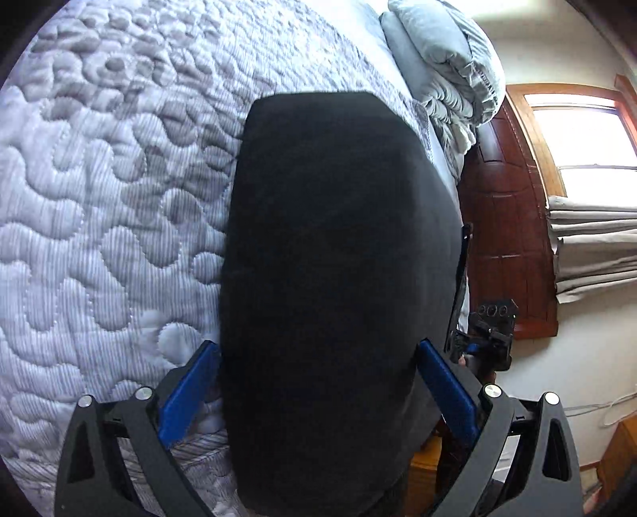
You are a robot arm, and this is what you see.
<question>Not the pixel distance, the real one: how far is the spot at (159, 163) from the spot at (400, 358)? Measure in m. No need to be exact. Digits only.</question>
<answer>0.15</answer>
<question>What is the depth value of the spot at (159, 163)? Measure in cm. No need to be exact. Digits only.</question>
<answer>9</answer>
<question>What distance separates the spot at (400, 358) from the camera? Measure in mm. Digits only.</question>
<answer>97</answer>
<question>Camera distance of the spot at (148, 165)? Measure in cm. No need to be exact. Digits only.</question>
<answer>9</answer>
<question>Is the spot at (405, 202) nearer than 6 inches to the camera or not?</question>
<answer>yes</answer>
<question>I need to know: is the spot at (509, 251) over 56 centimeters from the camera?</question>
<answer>yes</answer>
